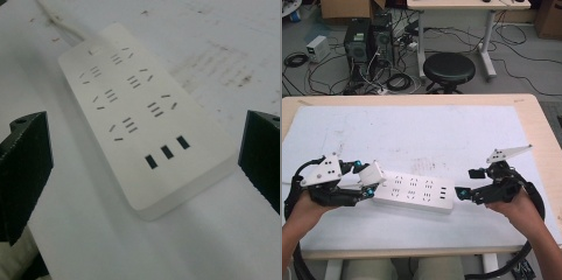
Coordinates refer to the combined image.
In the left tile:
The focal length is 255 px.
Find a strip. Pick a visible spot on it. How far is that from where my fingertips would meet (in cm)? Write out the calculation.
Where the fingertips would meet: at (145, 154), depth ≈ 11.2 cm
Strip: at (141, 117), depth ≈ 21.5 cm
Ahead = object depth - fingertip depth = 21.5 - 11.2 = 10.3 cm
Right of the fingertips ≈ 0.5 cm
Down from the fingertips ≈ -2.5 cm
Distance = sqrt(ahead^2 + right^2 + down^2) = sqrt(10.3^2 + 0.5^2 + (-2.5)^2) = 10.6 cm
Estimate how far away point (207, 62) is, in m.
0.264
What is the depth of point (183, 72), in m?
0.266
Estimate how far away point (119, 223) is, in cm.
20.4
